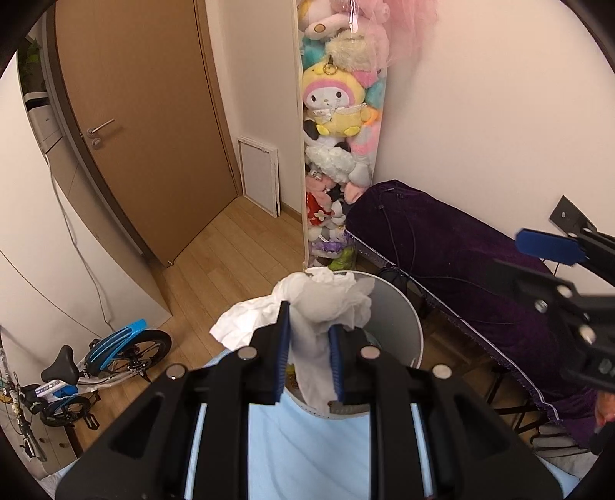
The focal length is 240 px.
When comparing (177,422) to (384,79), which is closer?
(177,422)

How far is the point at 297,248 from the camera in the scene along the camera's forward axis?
1409 millimetres

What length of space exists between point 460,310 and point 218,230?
1.471 m

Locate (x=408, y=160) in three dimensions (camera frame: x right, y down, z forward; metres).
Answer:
(0.330, -0.294, 0.697)

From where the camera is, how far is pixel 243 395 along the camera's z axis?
6.0 centimetres

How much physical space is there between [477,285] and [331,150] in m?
0.534

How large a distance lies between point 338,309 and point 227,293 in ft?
4.043

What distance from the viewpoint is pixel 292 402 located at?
476 mm

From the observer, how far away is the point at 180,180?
1.211m

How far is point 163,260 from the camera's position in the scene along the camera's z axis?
51.19 inches

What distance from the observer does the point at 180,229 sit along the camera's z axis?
135.3cm

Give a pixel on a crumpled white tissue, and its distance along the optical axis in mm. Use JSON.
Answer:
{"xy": [319, 304], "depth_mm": 102}

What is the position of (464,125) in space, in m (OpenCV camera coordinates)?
(0.430, -0.345, 0.483)

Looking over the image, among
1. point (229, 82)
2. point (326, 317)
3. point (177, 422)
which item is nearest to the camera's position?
point (177, 422)

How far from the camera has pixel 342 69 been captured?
16.85 inches

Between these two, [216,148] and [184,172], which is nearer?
[184,172]

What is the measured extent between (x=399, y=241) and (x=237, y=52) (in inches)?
49.24

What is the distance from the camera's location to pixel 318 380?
11.2 centimetres
